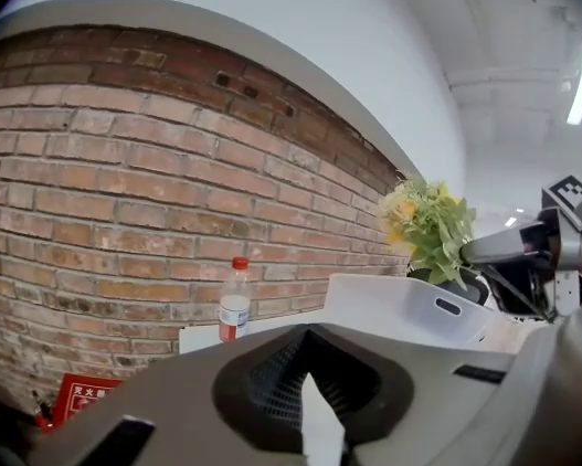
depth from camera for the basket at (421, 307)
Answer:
0.38 m, roughly.
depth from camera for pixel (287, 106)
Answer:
0.40 m, roughly.
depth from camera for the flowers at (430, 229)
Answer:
0.17 m, roughly.
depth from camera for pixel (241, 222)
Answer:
0.40 m, roughly.
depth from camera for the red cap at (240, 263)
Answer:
0.32 m, roughly.
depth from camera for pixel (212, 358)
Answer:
0.06 m, roughly.
